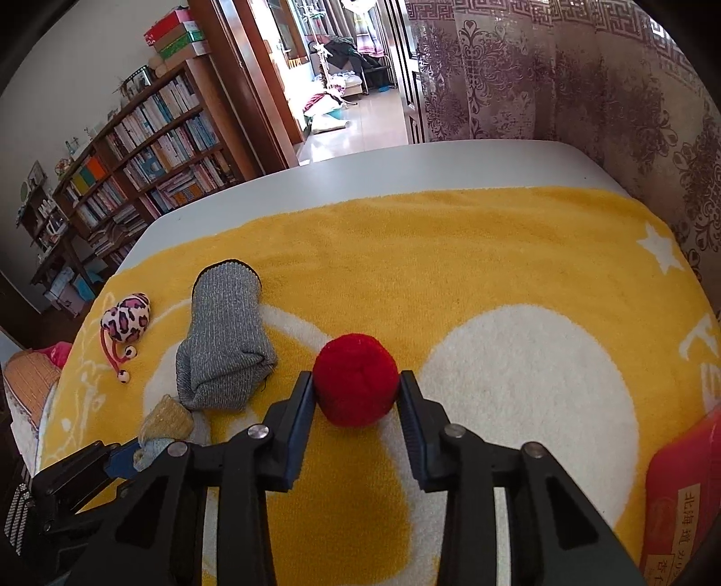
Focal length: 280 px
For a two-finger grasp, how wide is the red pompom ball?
Around 35 mm across.
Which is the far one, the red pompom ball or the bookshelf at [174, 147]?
The bookshelf is deeper.
